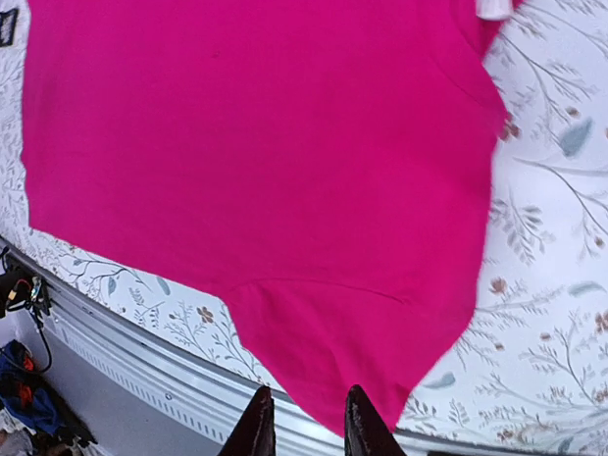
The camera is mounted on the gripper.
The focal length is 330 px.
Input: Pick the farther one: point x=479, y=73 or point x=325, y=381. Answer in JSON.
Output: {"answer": "point x=325, y=381"}
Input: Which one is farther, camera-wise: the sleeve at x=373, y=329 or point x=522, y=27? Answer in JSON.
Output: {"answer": "sleeve at x=373, y=329"}
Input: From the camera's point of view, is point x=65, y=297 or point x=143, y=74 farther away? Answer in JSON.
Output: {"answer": "point x=65, y=297"}
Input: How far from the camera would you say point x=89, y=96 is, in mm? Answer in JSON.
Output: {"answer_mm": 298}
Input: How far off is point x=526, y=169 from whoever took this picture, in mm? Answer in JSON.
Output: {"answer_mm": 175}
